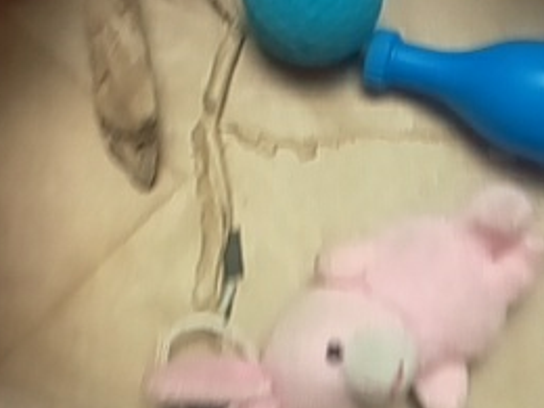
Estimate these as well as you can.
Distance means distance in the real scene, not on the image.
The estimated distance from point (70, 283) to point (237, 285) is 46 mm.
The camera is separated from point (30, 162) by 197 mm.
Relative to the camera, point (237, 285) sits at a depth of 189 mm.
